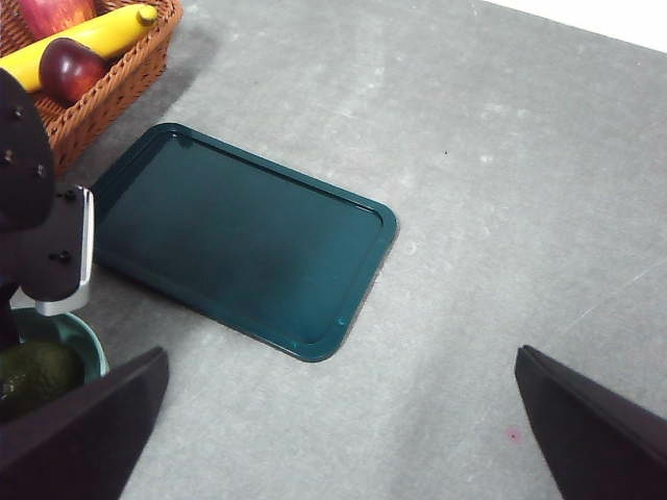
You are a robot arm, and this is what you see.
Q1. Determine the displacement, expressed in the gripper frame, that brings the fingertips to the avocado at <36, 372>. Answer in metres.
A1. left: 0.180 m, down: 0.096 m, forward: 0.128 m

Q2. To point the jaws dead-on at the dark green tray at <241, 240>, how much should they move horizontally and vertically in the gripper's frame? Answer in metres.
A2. left: 0.089 m, down: 0.071 m

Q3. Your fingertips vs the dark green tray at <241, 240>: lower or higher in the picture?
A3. lower

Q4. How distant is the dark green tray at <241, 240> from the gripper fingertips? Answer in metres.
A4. 0.306 m

